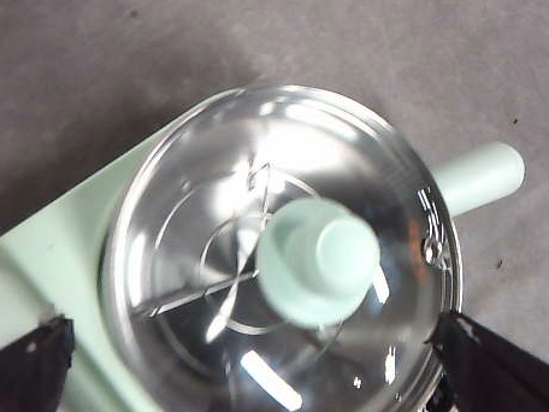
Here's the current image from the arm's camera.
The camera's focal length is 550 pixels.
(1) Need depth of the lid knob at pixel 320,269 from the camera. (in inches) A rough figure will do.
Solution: approx. 7 in
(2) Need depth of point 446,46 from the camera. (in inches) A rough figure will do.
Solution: approx. 18 in
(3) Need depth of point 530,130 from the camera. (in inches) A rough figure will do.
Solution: approx. 19 in
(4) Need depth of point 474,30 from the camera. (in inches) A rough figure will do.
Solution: approx. 19 in
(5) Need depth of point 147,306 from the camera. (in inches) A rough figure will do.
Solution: approx. 9 in
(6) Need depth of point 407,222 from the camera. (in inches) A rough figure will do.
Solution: approx. 10 in
